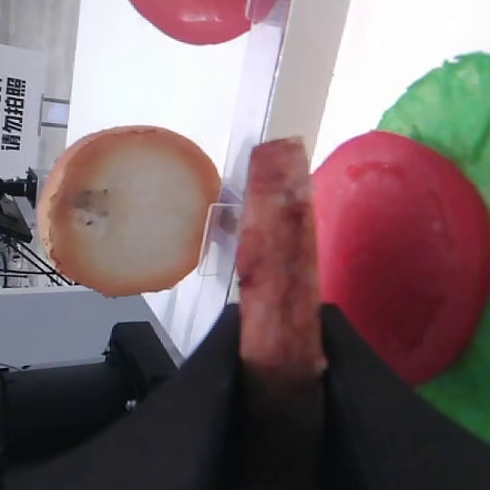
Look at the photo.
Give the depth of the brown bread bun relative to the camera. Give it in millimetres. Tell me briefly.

Seen from the camera, the brown bread bun lies at a depth of 279 mm.

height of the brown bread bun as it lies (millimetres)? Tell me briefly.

As it sits, the brown bread bun is 98 mm tall.

